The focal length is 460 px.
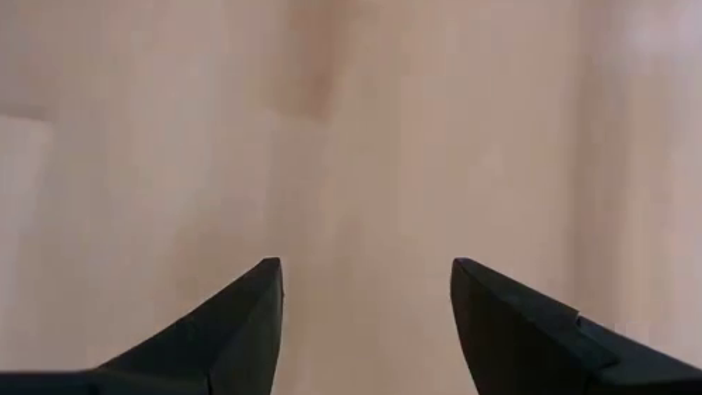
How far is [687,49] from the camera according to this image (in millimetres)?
239

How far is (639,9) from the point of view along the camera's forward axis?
233mm

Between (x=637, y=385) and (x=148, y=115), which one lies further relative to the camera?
(x=148, y=115)

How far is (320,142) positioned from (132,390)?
0.474 ft

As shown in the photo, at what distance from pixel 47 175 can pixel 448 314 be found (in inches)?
6.14

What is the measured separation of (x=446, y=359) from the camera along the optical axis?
0.18 m

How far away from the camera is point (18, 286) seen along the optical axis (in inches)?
5.59

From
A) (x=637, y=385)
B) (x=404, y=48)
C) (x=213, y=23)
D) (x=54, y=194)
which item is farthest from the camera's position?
(x=404, y=48)

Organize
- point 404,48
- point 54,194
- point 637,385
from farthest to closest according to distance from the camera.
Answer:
point 404,48 > point 54,194 > point 637,385

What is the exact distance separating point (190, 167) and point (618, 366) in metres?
0.14

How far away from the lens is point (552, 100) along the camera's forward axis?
21.1cm

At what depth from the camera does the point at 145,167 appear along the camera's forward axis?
15.7 cm

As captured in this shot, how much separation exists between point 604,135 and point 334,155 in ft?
0.43

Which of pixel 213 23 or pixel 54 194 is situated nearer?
pixel 54 194

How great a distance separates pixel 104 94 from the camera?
0.512 ft

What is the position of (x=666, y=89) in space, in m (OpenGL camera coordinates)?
(0.157, 0.054, -0.232)

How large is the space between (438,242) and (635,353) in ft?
0.40

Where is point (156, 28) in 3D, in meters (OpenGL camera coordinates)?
(-0.072, 0.062, -0.164)

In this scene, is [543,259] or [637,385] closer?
[637,385]

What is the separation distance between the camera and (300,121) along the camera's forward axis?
175 mm

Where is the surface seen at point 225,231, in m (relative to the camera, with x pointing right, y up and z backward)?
(-0.045, -0.012, -0.163)

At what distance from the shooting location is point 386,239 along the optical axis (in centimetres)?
18.0

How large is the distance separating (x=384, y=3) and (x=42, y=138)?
5.55 inches
